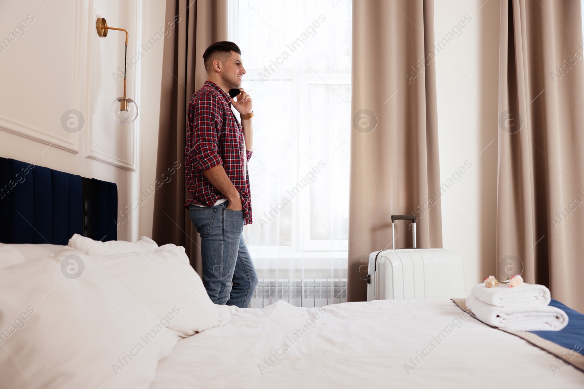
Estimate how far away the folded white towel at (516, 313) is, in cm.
112.8
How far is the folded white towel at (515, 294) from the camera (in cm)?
118.7
